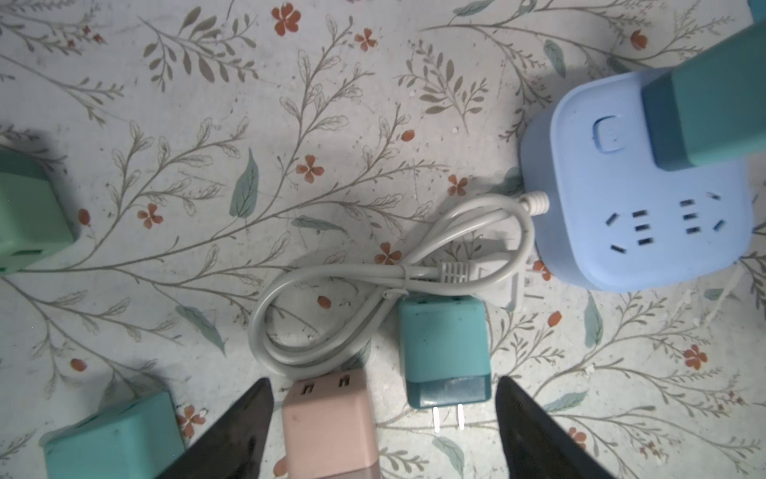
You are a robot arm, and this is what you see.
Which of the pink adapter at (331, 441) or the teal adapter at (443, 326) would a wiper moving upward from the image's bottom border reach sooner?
the pink adapter
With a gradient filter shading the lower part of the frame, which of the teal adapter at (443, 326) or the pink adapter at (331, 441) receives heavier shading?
the pink adapter
